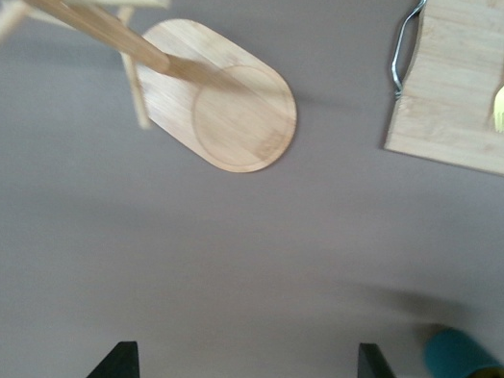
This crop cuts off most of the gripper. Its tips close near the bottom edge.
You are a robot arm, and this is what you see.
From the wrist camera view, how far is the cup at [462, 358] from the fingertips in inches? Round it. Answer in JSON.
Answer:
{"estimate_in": 15}
